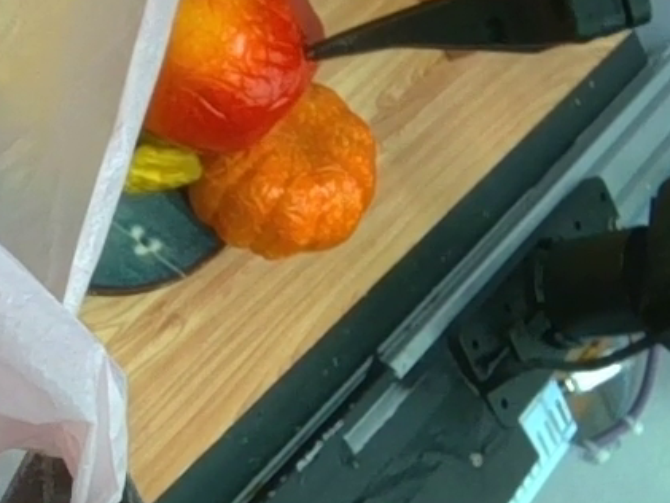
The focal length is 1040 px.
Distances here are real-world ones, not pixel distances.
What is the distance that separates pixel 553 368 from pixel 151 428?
0.294 meters

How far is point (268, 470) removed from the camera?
501mm

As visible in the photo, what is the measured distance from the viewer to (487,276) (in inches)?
25.32

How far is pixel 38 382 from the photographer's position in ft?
0.389

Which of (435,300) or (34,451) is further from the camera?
(435,300)

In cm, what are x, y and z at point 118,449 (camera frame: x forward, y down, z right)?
(12.1, 2.4, -2.6)

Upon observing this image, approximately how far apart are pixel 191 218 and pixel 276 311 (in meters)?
0.081

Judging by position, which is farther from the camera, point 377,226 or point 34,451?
point 377,226

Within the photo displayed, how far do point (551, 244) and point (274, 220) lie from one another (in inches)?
11.23

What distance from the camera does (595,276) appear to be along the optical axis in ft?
2.070

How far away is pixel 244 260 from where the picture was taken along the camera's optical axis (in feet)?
1.662

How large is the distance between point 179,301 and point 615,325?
27.3 cm

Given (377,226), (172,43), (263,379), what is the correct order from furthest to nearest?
(377,226) → (263,379) → (172,43)

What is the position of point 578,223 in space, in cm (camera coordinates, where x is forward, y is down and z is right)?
(71.5, -1.6, 14.8)

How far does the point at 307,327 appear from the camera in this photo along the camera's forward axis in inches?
20.91

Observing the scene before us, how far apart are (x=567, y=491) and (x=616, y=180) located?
225 millimetres

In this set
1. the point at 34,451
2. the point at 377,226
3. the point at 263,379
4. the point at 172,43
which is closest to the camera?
the point at 34,451

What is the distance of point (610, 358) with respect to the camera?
2.167 ft

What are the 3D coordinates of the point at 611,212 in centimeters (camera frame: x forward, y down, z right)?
(73.7, -2.3, 17.2)

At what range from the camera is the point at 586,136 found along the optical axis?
2.506ft

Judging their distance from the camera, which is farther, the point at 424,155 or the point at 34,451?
the point at 424,155

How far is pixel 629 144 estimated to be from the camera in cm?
79.3
